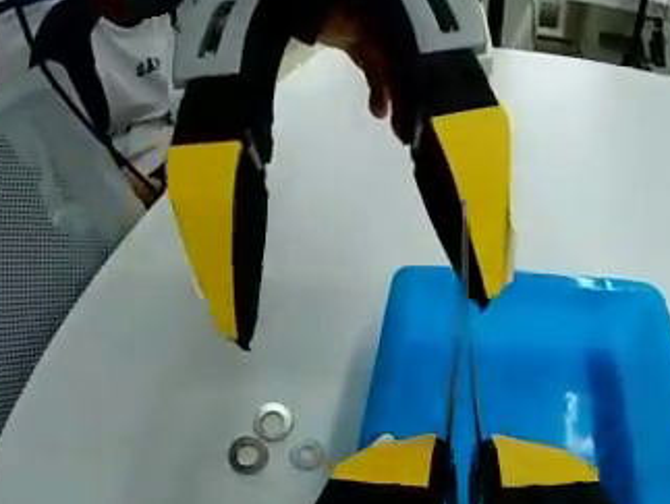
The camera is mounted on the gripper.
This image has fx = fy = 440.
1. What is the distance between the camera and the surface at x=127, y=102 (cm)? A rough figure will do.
72 centimeters
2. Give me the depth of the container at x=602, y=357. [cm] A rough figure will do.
18 centimeters
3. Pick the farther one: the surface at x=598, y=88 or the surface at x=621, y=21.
The surface at x=621, y=21
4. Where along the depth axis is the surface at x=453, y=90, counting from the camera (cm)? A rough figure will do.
11 centimeters
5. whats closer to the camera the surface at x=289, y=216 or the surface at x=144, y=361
The surface at x=144, y=361
